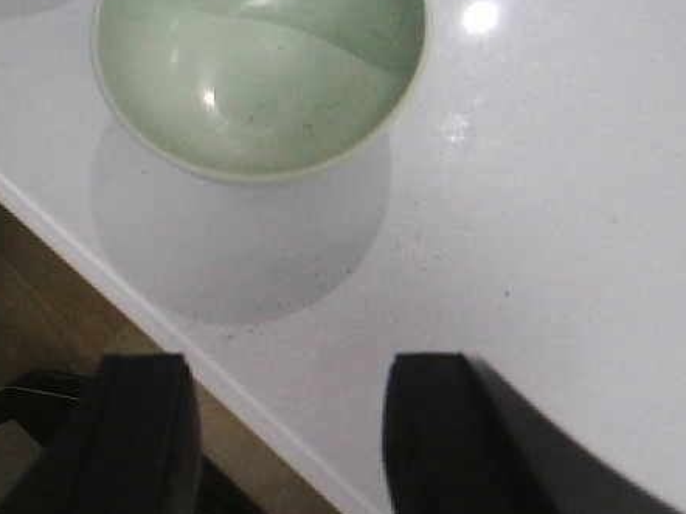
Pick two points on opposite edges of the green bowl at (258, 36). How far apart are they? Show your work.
Physical span ≈ 13.0 cm
Edges: (93, 33), (424, 33)
Span in the image = 424 - 93 = 331 px
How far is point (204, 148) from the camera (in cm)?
33.5
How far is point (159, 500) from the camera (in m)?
0.08
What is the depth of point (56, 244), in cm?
34.7
